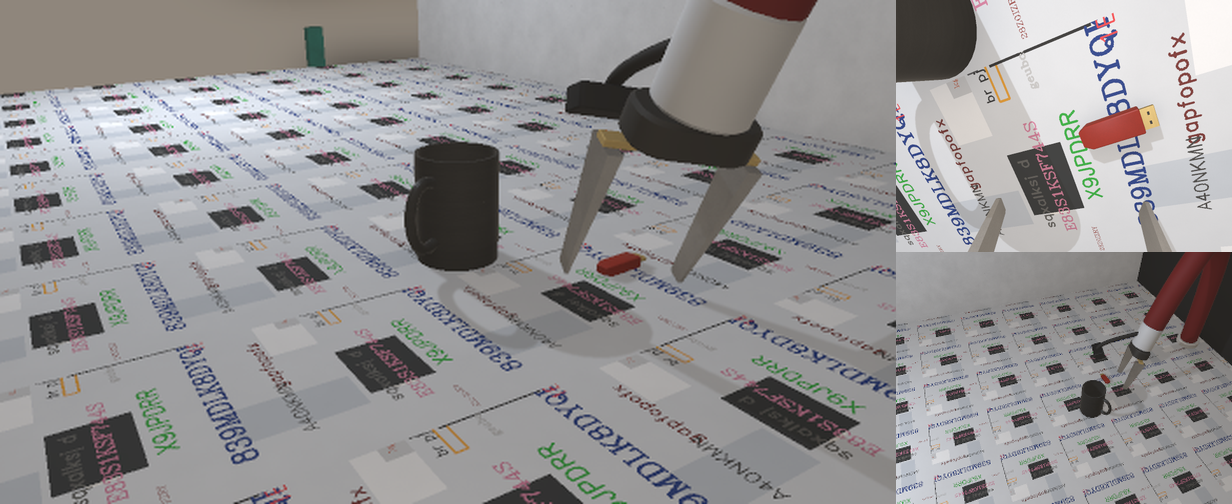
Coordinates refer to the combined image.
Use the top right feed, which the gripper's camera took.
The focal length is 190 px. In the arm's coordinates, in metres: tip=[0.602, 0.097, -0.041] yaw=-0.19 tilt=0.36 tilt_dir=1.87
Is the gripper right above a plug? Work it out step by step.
Plug: pixel (1118, 127)
Going straight down, the gripper lands at: (1077, 187)
Gap right in the picture ≈ 0.026 m
Gap up in the picture ≈ 0.056 m
Picture right, in the arm's axes = (cos(yaw), sin(yaw)) = (cos(-0.19), sin(-0.19)) = (0.982, -0.189)
Picture up, in the arm's axes = (-sin(yaw), cos(yaw)) = (0.189, 0.982)
Move = gap right * picture right + gap up * picture up = 0.026 * (0.982, -0.189) + 0.056 * (0.189, 0.982) = (0.036, 0.050) m
Goal = tip + move = (0.602, 0.097) + (0.036, 0.050) = (0.638, 0.147) m
Length of the move = sqrt(0.036^2 + 0.050^2) = 0.062 m
Lined up (within 0.02 m)? 0.062 >= 0.02, so no
